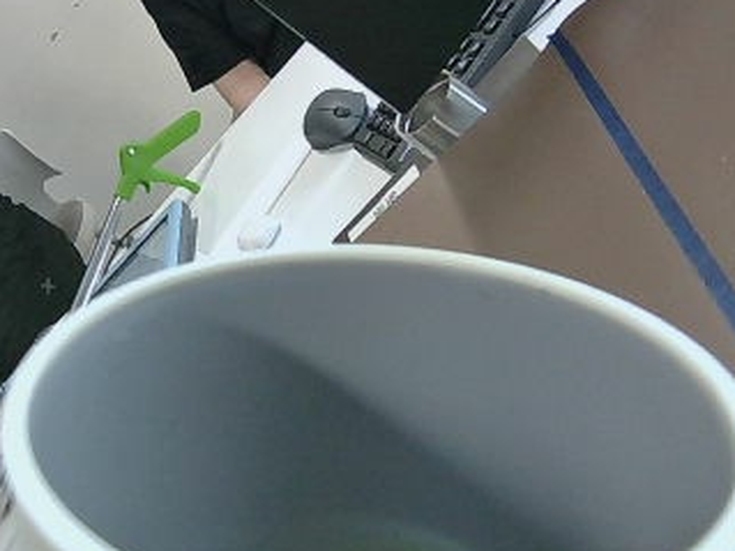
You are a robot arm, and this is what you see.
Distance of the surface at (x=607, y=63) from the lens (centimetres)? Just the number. 64.5
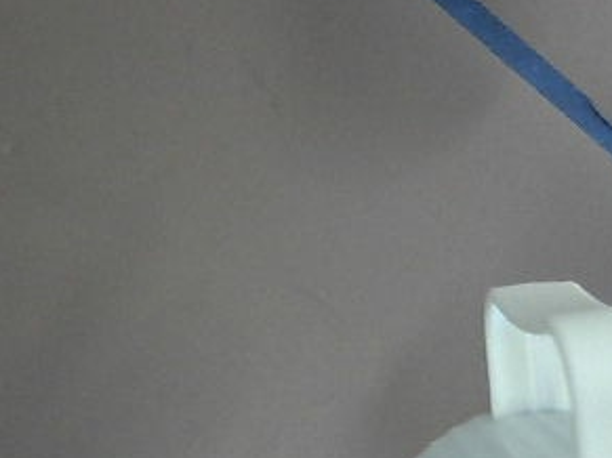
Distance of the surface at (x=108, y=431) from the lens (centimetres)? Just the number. 36.6
